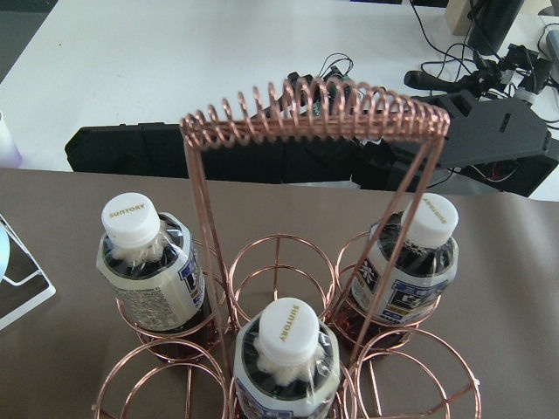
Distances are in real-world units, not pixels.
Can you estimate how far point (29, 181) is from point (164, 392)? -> 326 mm
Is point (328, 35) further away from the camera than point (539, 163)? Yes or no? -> yes
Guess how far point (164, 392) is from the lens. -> 379 mm
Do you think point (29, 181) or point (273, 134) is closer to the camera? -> point (273, 134)
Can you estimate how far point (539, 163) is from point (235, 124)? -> 596 mm
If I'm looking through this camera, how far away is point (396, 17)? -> 1002 mm
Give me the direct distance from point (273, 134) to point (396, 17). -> 1019 mm
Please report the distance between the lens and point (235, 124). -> 137 mm
